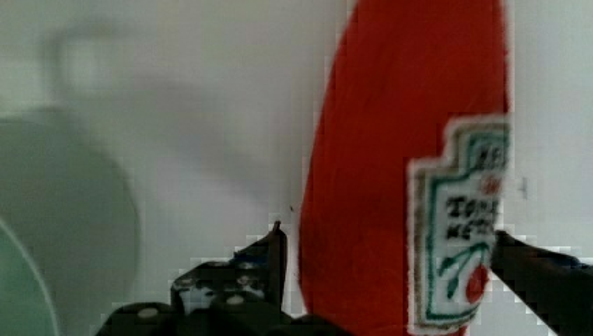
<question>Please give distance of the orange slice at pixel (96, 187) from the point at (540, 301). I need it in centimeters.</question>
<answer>I can't answer that: there isn't an orange slice in the photo.</answer>
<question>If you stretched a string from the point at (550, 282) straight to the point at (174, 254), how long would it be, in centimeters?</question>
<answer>Somewhere around 15.6 cm.</answer>
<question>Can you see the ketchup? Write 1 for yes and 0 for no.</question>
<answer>1</answer>
